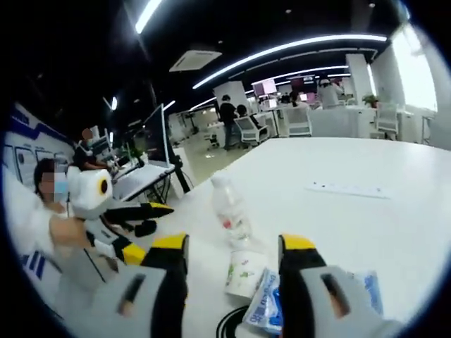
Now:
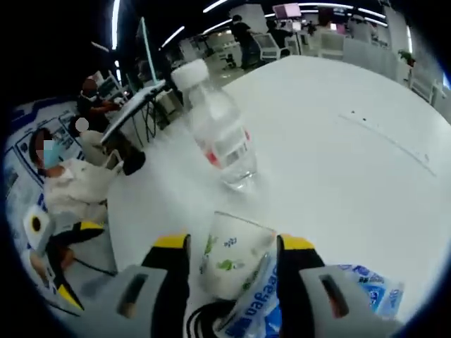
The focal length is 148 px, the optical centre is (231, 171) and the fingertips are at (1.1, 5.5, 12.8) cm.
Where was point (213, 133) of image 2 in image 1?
[230, 211]
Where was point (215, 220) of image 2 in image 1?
[233, 255]
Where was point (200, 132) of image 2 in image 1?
[221, 211]
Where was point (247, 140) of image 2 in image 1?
[244, 214]
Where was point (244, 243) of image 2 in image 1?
[253, 262]
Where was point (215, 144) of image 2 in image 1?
[231, 216]
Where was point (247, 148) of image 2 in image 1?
[245, 219]
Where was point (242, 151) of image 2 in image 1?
[243, 220]
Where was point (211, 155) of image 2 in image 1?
[227, 222]
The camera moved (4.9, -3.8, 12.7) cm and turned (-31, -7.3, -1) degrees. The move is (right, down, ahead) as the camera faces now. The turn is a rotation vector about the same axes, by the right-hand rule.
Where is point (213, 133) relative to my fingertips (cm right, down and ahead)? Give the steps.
Match in image 1: (230, 211)
Lens distortion: small
Corrected for the turn = (230, 211) rotated by (31, 7.3, 1) degrees = (249, 129)
Shift in x = 249 - 213 = 36 px
Pixels from centre = 249 - 231 = 18 px
Depth = (focal length * move right - pixels from centre * move ahead) / shift = (148 * 4.9 - 18 * 12.7) / 36 = (725.2 - 228.6) / 36 = 496.6 / 36 = 13.8 cm
Right of the camera = (x - centre x) * depth / focal length = (213 - 231) * 13.8 / 148 = -1.7 cm
Down from the camera = (y - centre y) * depth / focal length = (133 - 171) * 13.8 / 148 = -3.5 cm
From the fingertips = (right, down, depth) - fingertips = (-1.7, -3.5, 13.8) - (1.1, 5.5, 12.8) = (-2.8, -9.0, 1.0) cm
Would the fingertips close on that exact spot? no
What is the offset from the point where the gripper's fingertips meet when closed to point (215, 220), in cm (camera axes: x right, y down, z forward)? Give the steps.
Match in image 1: (233, 255)
Lens distortion: too large to triangulate
Depth by eye ~ 14.0 cm
Right of the camera ~ -1.6 cm
Down from the camera ~ 4.8 cm
From the fingertips = (right, down, depth) - fingertips = (-1.6, 4.8, 14.0) - (1.1, 5.5, 12.8) = (-2.7, -0.7, 1.2) cm
Would the fingertips close on that exact spot? maybe
